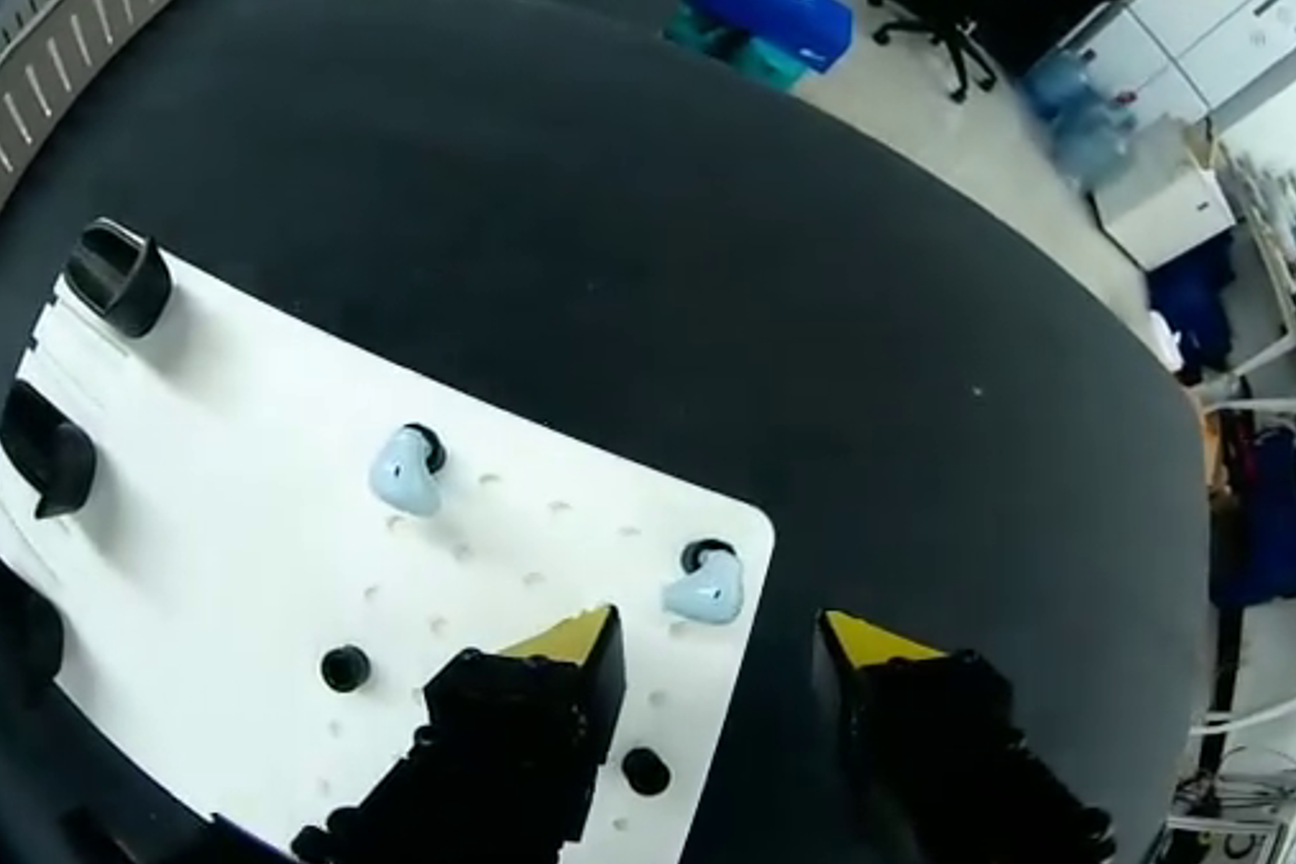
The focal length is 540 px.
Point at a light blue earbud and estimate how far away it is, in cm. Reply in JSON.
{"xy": [704, 586], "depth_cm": 11.0}
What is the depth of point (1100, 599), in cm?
21.0
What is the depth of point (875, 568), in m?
0.17
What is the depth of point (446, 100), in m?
0.17
